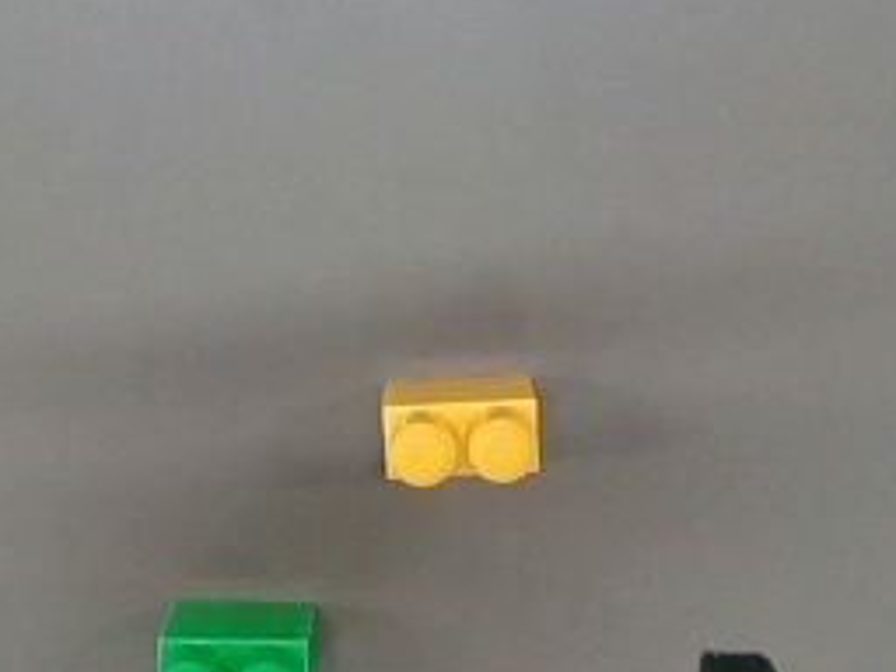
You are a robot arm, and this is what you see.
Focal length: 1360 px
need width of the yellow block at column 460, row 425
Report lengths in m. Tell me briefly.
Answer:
About 0.039 meters, judging by the image.
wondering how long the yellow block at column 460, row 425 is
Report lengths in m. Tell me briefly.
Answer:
It's about 0.061 meters long.
